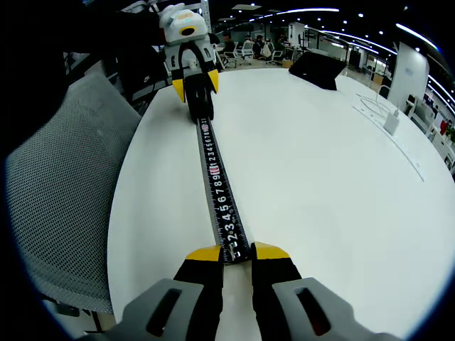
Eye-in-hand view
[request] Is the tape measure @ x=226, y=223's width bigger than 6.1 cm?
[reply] No
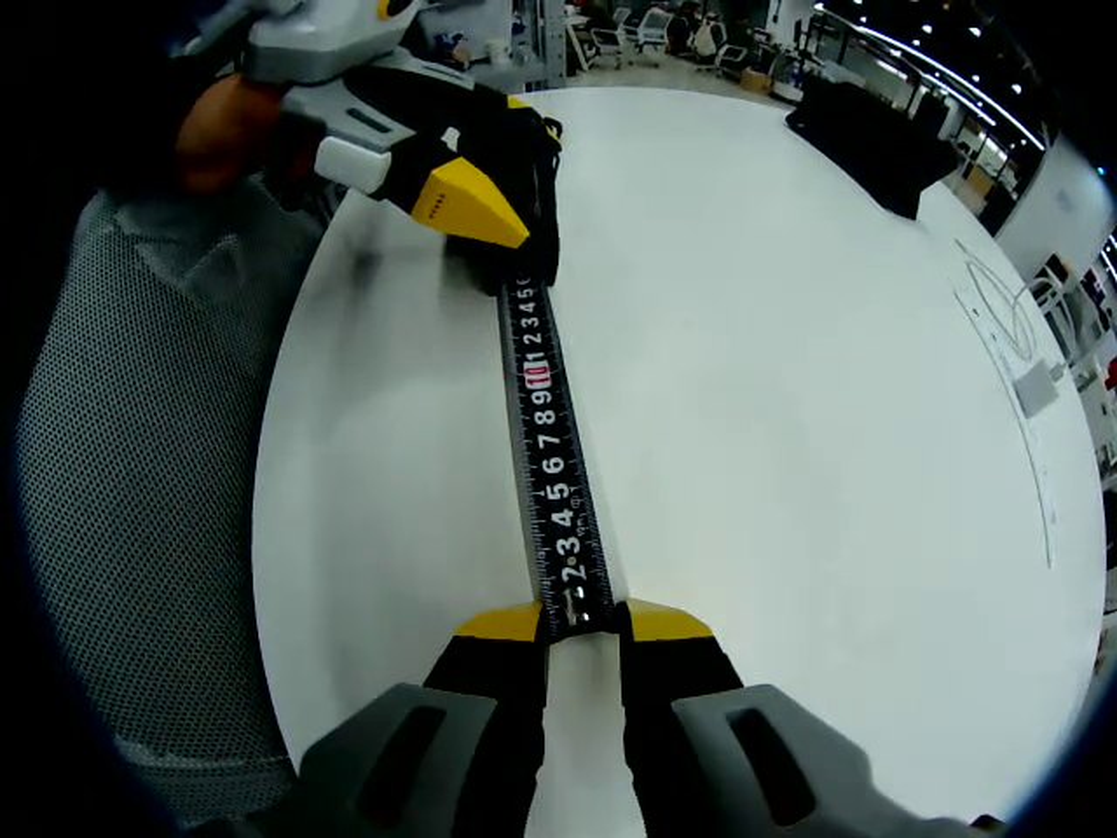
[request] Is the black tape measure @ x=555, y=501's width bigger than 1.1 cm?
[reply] Yes
